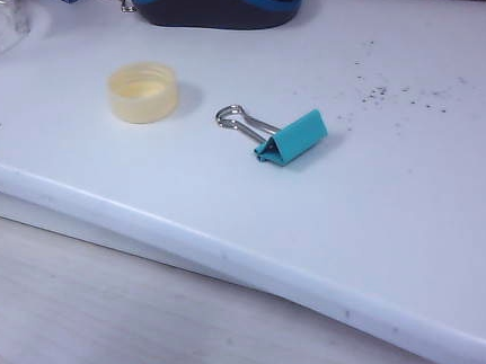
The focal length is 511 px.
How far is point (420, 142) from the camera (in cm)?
21.0
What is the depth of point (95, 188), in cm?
20.4
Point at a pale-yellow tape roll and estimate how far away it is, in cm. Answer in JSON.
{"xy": [144, 93], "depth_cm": 24.3}
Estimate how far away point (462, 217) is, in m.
0.180
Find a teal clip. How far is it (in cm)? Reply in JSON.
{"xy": [291, 139], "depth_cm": 19.9}
